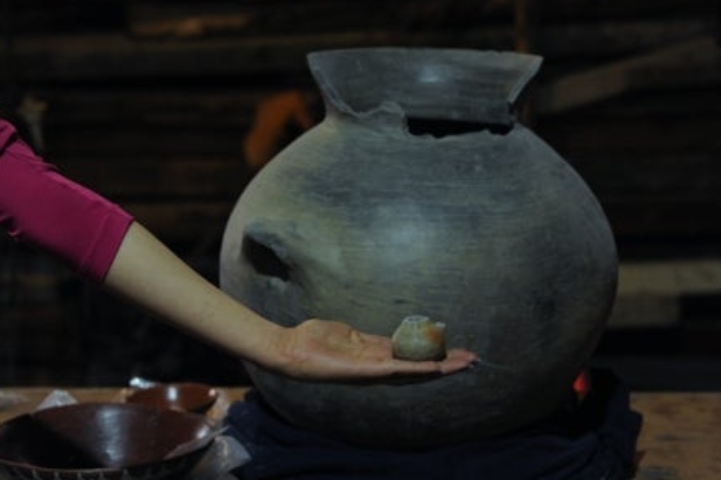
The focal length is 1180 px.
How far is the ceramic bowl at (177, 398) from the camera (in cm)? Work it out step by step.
Opposite edges: (131, 391), (215, 402)
Actual span ≈ 23.9 cm
Span in pixels = √((215 − 131)² + (402 − 391)²) = 85 px
Depth = focal length × actual span ÷ span in pixels = 1180 × 23.9 ÷ 85 = 331.8 cm
